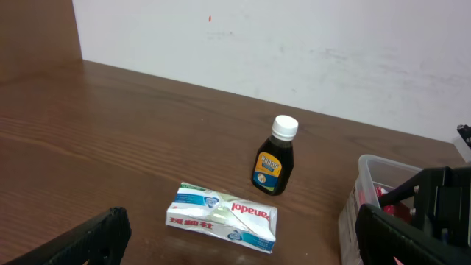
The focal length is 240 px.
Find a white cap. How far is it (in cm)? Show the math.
Location: (283, 129)
Edges: (281, 140), (287, 116)
Size in pixels = √((287 − 281)² + (140 − 116)²) = 25 px
Real size ≈ 3.0 cm
Distance from the camera = focal length × real size ÷ size in pixels = 240 × 3.0 ÷ 25 = 28.8 cm
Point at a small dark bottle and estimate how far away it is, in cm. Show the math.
Location: (274, 165)
Edges: (259, 149), (292, 160)
Size in pixels = √((292 − 259)² + (160 − 149)²) = 35 px
Real size ≈ 4.6 cm
Distance from the camera = focal length × real size ÷ size in pixels = 240 × 4.6 ÷ 35 = 31.5 cm
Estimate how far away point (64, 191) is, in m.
0.293
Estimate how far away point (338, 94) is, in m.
0.574
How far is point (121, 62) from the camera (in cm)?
65.2
